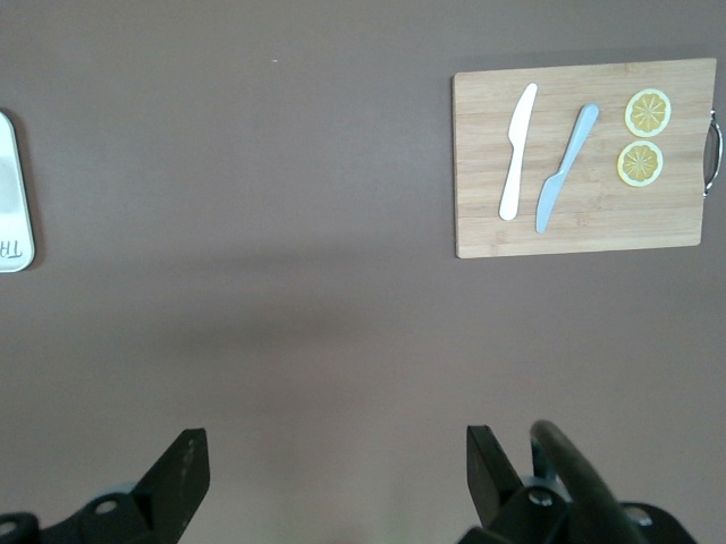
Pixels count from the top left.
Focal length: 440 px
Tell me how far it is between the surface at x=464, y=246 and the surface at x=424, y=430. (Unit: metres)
Roughly 0.277 metres.
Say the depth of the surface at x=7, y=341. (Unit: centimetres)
Roughly 62.9 centimetres.
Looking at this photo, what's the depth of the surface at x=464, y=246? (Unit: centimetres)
Roughly 58.7 centimetres.
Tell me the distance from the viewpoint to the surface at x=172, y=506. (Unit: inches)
Roughly 4.8 inches.
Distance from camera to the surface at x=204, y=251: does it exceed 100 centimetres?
No.
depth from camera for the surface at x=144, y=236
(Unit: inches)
Roughly 23.7 inches.
